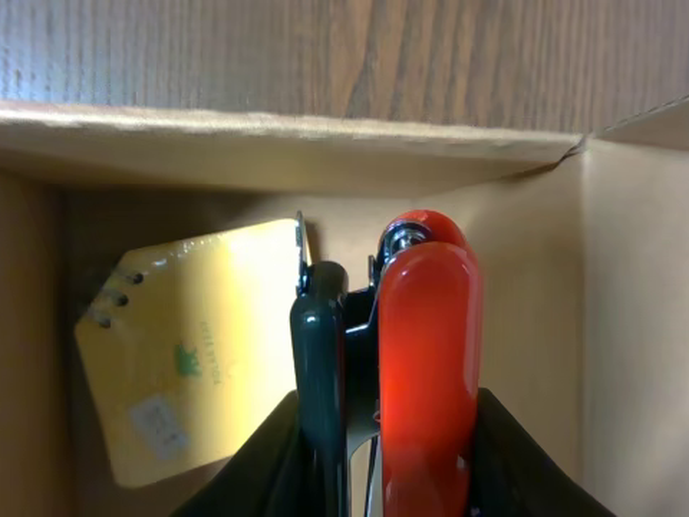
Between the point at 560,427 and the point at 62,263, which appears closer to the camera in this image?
the point at 560,427

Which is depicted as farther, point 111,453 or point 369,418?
point 111,453

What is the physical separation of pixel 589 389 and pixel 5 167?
148 millimetres

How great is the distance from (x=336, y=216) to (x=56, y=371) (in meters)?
0.108

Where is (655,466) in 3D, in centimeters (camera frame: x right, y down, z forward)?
(7.9, 5.3, 11.2)

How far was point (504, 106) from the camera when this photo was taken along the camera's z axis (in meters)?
0.204

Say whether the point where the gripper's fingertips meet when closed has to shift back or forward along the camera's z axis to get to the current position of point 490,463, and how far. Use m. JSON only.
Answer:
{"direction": "back", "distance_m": 0.030}

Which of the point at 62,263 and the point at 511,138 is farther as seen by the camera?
the point at 62,263

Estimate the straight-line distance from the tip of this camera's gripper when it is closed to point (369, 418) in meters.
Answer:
0.019

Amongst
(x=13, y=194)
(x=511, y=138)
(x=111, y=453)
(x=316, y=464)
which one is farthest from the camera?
(x=111, y=453)

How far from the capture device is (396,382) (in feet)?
0.225

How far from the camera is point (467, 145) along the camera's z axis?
95 mm

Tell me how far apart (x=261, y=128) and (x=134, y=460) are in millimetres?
133

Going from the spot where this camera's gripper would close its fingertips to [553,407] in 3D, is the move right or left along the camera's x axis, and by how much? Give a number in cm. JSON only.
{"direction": "right", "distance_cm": 4.4}

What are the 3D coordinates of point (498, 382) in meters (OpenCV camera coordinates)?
(0.045, 0.036, 0.133)

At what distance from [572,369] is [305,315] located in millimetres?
72

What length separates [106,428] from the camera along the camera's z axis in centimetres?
15.9

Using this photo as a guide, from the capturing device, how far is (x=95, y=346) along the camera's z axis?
0.517ft

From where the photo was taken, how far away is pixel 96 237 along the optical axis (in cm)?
16.6

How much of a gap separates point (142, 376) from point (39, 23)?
123mm

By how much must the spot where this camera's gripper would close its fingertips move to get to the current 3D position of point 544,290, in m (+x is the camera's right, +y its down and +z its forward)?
(0.043, -0.026, 0.019)

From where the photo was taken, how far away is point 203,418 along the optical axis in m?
0.165

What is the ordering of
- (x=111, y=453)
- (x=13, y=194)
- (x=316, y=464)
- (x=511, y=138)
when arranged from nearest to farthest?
(x=316, y=464) → (x=511, y=138) → (x=13, y=194) → (x=111, y=453)

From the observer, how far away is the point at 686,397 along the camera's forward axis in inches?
4.50

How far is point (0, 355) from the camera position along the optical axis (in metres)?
0.122

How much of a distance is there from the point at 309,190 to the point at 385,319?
0.111 metres

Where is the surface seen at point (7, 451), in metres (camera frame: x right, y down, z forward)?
(-0.085, 0.049, 0.125)
